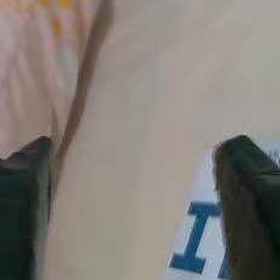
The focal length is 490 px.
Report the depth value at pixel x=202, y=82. Roughly 35.7 centimeters
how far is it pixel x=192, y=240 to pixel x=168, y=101 Roughly 11.8 centimeters
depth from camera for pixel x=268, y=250 Roughly 7.8 centimeters
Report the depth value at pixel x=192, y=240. Roughly 28.3 centimeters
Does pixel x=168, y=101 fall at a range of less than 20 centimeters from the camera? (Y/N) N
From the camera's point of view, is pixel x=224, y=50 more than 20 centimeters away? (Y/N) Y
